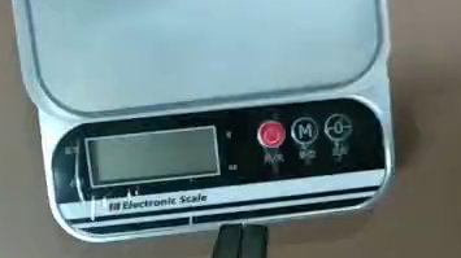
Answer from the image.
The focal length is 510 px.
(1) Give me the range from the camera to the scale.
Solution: approximately 19.7 centimeters
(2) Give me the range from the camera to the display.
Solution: approximately 21.3 centimeters
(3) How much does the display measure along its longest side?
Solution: approximately 5.4 centimeters
